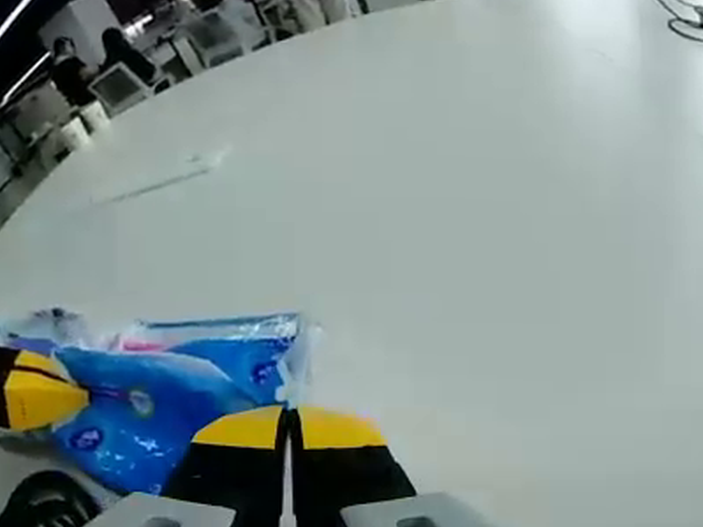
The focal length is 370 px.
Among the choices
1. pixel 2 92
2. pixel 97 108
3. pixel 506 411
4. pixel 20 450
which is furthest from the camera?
pixel 2 92

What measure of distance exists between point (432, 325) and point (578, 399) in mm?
76

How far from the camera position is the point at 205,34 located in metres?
2.356

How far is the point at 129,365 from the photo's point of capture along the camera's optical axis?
151mm

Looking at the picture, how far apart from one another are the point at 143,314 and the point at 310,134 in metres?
0.223

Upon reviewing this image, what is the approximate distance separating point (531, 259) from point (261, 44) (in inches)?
116.07

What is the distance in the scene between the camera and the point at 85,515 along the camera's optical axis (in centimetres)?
11.9

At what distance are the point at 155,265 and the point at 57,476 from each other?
18.2cm

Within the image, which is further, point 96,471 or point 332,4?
point 332,4

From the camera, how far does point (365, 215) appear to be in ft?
0.769

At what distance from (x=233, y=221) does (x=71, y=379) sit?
16.9cm

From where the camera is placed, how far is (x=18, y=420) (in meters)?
0.120

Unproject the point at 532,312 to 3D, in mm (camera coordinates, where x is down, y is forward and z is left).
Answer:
(23, 155, -83)

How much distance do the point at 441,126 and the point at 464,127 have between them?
0.066 feet

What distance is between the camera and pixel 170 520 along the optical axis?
2.00 inches

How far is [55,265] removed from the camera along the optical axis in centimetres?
33.8

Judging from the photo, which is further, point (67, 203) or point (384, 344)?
point (67, 203)

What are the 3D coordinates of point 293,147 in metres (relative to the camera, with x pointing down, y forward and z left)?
(-0.109, 0.333, 0.052)

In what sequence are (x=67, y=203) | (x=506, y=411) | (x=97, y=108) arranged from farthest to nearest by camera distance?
(x=97, y=108)
(x=67, y=203)
(x=506, y=411)

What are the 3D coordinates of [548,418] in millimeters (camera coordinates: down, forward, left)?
(60, 122, -79)

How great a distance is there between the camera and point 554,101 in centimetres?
26.5

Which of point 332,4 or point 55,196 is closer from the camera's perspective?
point 55,196

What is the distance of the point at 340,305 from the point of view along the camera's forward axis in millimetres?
190
